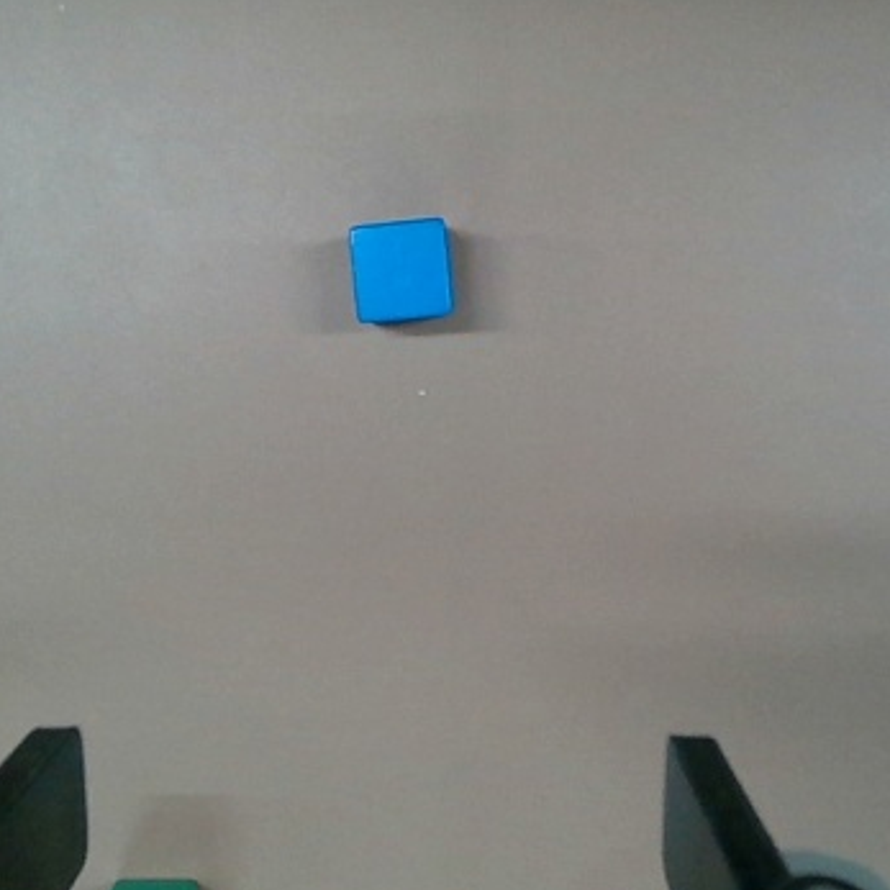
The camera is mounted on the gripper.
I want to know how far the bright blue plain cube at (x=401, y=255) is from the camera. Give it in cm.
50.5
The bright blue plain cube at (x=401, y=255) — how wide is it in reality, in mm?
48
